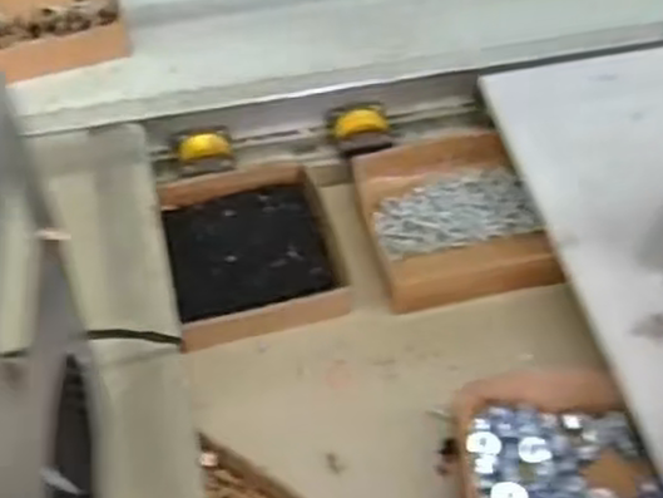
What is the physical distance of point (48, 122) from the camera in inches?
32.28

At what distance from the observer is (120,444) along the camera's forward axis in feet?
2.13

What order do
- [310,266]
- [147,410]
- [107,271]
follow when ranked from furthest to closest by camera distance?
[310,266] > [107,271] > [147,410]

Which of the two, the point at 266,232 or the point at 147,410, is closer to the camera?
the point at 147,410

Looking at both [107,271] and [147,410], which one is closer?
[147,410]

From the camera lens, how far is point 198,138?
2.778 feet

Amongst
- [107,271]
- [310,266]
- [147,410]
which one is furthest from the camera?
[310,266]

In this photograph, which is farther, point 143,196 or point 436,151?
point 436,151

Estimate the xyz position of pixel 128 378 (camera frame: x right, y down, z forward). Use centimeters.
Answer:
(-14.9, 9.5, 66.4)

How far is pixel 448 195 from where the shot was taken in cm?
89.4

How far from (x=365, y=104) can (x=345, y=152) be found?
5.2 cm

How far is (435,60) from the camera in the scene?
0.89m

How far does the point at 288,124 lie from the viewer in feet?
2.93

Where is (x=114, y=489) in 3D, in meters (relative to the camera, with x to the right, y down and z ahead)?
(-0.152, 0.168, 0.633)

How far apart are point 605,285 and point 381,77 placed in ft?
0.93

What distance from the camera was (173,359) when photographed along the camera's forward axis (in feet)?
2.30

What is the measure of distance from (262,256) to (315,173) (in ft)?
0.30

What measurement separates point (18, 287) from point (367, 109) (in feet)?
1.79

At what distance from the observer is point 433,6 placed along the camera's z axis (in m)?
0.95

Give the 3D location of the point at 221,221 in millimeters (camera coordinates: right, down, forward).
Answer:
(-103, -26, 848)

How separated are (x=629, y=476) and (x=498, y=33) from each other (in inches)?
16.96

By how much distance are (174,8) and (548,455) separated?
563 millimetres

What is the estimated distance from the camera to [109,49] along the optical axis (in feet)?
2.87
